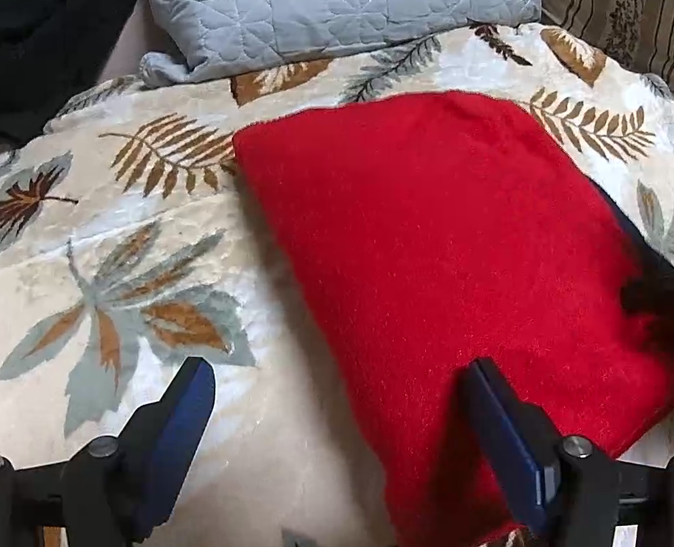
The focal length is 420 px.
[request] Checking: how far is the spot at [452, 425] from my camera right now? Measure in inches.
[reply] About 4.8 inches
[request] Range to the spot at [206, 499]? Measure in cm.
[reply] About 14.9 centimetres
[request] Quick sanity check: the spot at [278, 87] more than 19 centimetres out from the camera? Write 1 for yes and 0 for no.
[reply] 1
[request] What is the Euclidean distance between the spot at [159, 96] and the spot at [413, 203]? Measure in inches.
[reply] About 13.3 inches
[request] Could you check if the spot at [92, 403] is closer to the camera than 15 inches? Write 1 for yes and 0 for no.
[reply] 1
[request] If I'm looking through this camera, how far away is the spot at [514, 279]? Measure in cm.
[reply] About 15.9 centimetres
